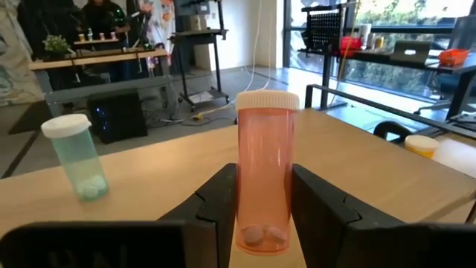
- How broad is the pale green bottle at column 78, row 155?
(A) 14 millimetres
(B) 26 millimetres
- B
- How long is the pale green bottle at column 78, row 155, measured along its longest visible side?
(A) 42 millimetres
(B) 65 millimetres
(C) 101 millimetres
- B
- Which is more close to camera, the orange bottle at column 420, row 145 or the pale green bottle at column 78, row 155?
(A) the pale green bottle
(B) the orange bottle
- A
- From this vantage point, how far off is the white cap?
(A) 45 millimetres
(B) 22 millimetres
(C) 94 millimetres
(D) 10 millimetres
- C
